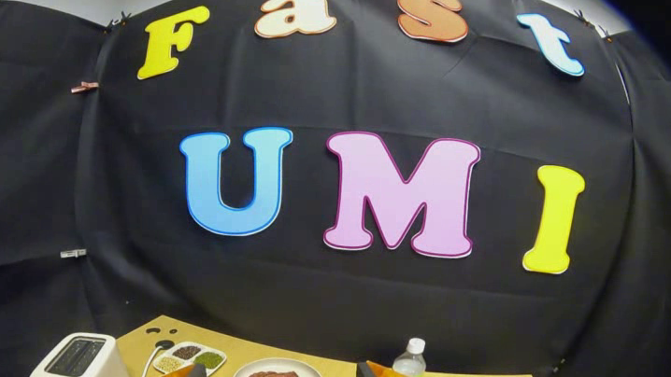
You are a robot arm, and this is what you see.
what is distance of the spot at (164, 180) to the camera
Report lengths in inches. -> 33.7 inches.
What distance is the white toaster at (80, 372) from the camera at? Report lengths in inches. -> 10.8 inches.
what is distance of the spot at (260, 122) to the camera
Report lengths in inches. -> 31.4 inches.
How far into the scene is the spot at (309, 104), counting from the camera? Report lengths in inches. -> 30.6 inches.
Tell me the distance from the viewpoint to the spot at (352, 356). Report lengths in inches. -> 28.6 inches.
